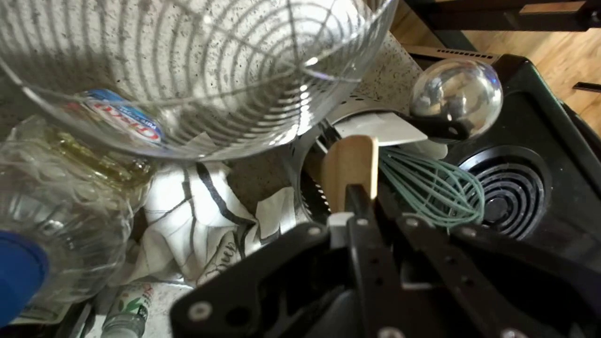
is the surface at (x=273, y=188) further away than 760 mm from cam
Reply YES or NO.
NO

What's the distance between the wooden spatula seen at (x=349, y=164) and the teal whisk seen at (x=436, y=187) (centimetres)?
Roughly 13.7 cm.

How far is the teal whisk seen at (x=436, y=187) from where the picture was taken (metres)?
That's 0.264 m.

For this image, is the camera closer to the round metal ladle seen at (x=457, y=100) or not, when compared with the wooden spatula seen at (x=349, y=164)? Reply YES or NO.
NO

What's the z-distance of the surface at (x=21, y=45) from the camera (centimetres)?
Around 34.9 cm.

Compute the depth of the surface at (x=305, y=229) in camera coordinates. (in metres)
I'd estimate 0.120 m.

